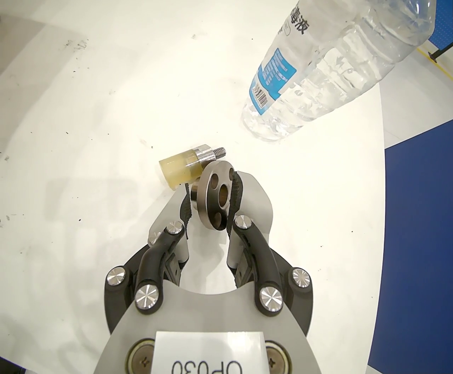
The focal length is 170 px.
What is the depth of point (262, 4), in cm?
26.2
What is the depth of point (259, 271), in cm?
7.2
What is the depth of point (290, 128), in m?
0.163
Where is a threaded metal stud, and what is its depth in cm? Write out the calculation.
Location: (186, 164)
Edges: (164, 176), (225, 153)
Apparent size = √((225 − 164)² + (176 − 153)²) = 65 px
Actual size ≈ 6.0 cm
Depth = focal length × actual size ÷ apparent size = 170 × 6.0 ÷ 65 = 15.7 cm
